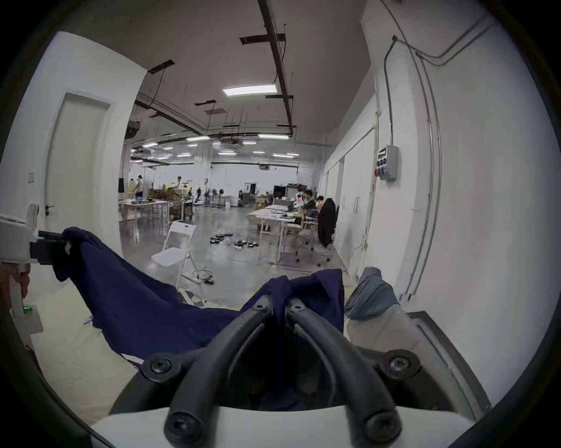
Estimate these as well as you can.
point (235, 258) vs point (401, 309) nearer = point (401, 309)
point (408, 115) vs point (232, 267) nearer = point (408, 115)
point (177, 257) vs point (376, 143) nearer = point (177, 257)
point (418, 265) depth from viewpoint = 1.20 m
